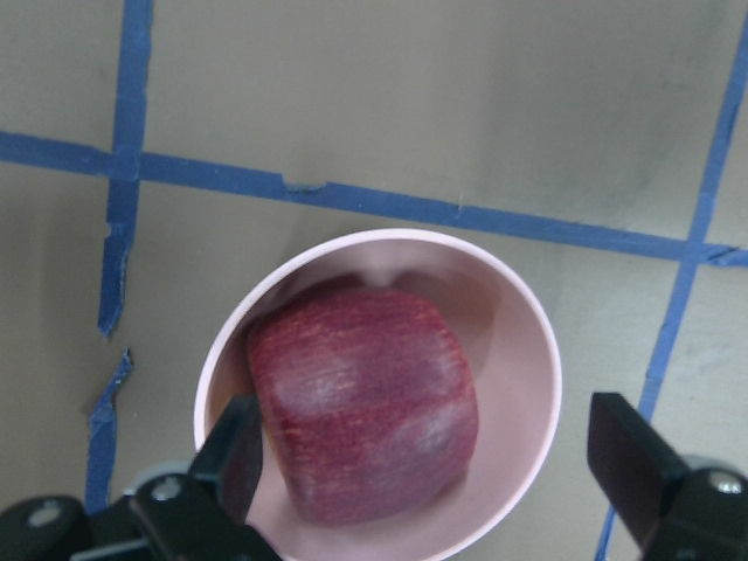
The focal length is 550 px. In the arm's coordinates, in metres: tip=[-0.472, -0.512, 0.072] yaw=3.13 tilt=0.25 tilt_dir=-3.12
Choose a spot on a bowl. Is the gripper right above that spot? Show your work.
Bowl: at (494, 314)
Going straight down, the gripper lands at: (409, 391)
Offset right in the picture ≈ 0.043 m
Offset up in the picture ≈ 0.013 m
Picture right, in the arm's axes = (cos(yaw), sin(yaw)) = (cos(3.13), sin(3.13)) = (-1.000, 0.012)
Picture up, in the arm's axes = (-sin(yaw), cos(yaw)) = (-0.012, -1.000)
Move = offset right × picture right + offset up × picture up = 0.043 × (-1.000, 0.012) + 0.013 × (-0.012, -1.000) = (-0.043, -0.012) m
Target = tip + move = (-0.472, -0.512) + (-0.043, -0.012) = (-0.515, -0.524) m
Distance to move = √((-0.043)² + (-0.012)²) = 0.045 m
Lined up (within 0.02 m)? 0.045 ≥ 0.02, so no
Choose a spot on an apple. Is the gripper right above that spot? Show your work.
Apple: at (362, 379)
Going straight down, the gripper lands at: (409, 391)
Offset right in the picture ≈ -0.014 m
Offset up in the picture ≈ 0.005 m
Picture right, in the arm's axes = (cos(yaw), sin(yaw)) = (cos(3.13), sin(3.13)) = (-1.000, 0.012)
Picture up, in the arm's axes = (-sin(yaw), cos(yaw)) = (-0.012, -1.000)
Move = offset right × picture right + offset up × picture up = -0.014 × (-1.000, 0.012) + 0.005 × (-0.012, -1.000) = (0.014, -0.005) m
Target = tip + move = (-0.472, -0.512) + (0.014, -0.005) = (-0.458, -0.517) m
Distance to move = √(0.014² + (-0.005)²) = 0.015 m
Lined up (within 0.02 m)? 0.015 < 0.02, so yes
